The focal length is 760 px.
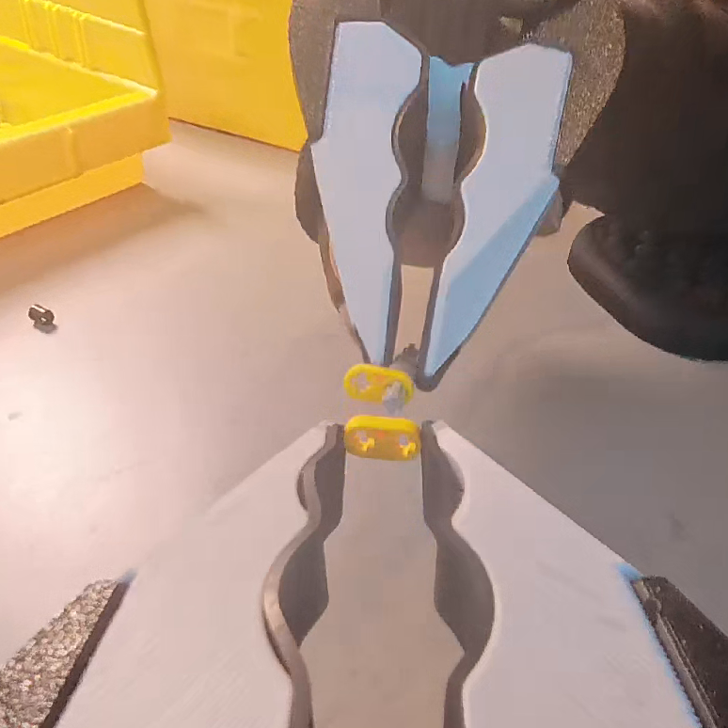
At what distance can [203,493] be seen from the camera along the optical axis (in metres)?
0.272

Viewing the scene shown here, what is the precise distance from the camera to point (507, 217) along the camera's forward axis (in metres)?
0.198

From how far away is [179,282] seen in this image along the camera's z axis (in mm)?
393

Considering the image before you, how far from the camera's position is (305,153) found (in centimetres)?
21.8

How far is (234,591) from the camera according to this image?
9.1 centimetres

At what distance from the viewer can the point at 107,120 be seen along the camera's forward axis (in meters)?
0.421
